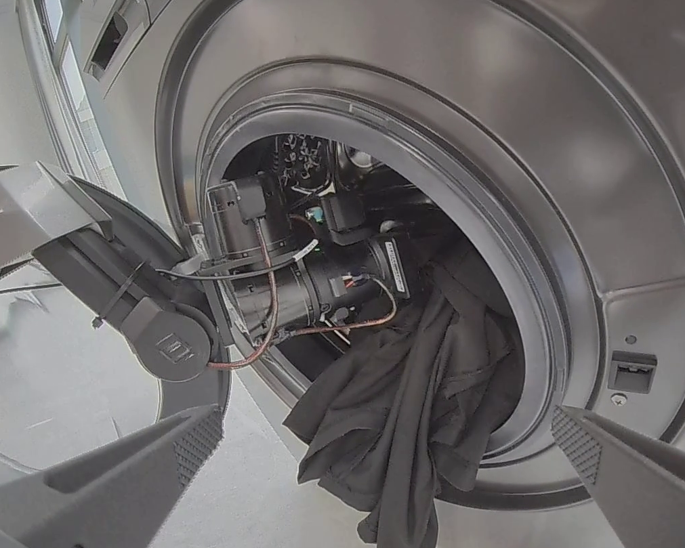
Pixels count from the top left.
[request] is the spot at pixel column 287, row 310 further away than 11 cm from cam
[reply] yes
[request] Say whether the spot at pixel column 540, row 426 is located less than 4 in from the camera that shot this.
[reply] no
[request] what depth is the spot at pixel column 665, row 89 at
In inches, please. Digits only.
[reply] 2.8
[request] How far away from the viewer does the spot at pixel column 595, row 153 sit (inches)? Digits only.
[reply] 3.9
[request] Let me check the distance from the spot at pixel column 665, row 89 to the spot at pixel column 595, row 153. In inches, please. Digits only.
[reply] 1.3
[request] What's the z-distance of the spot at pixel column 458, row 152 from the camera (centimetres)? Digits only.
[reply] 13.6
